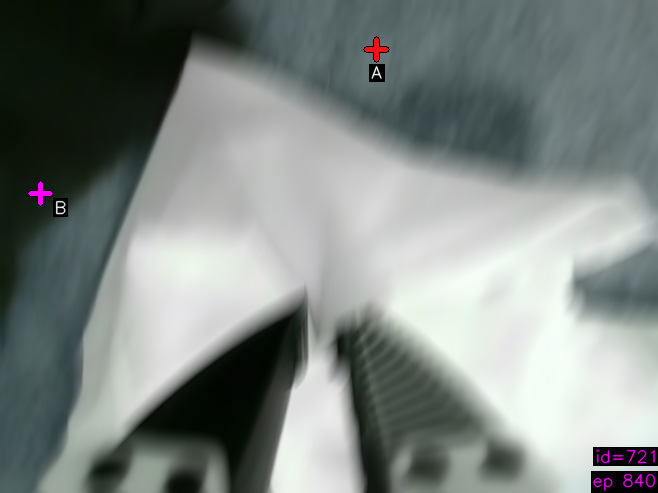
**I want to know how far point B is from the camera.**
0.153 metres

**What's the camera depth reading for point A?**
0.135 metres

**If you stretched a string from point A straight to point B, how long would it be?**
0.116 metres

